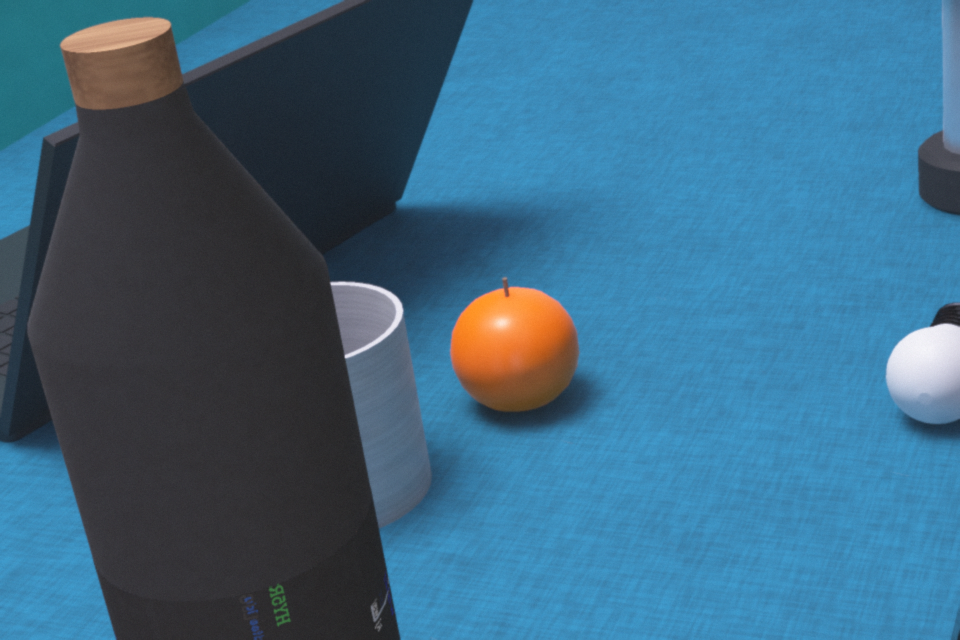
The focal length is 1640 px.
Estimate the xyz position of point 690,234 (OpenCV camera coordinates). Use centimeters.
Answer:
(13.3, -5.4, 103.5)

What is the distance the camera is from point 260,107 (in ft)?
2.921

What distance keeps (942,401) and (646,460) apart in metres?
0.143

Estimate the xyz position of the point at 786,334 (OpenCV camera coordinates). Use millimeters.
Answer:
(168, 8, 898)

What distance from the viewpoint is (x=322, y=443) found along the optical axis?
0.473 m

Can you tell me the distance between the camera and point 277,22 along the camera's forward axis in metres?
1.630

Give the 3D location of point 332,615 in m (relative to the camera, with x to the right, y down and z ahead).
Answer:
(-0.044, 0.088, 0.490)

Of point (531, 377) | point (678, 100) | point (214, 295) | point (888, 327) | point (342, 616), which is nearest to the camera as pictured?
point (214, 295)

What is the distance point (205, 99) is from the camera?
2.749ft

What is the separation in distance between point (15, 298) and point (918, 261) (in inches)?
22.31

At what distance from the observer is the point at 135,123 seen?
1.440ft

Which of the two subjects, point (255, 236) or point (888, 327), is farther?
point (888, 327)

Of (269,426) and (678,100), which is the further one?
(678,100)

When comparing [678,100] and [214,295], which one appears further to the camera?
[678,100]

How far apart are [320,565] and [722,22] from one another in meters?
1.034

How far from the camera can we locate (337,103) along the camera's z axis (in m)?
0.963

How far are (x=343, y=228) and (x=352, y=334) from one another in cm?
27.6

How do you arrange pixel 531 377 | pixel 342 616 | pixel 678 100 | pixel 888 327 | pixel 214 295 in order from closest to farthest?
pixel 214 295, pixel 342 616, pixel 531 377, pixel 888 327, pixel 678 100

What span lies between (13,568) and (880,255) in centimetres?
52.1

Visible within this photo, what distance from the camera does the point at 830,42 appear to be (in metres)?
1.337

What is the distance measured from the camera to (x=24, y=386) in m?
0.879

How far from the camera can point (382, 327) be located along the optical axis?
2.658ft
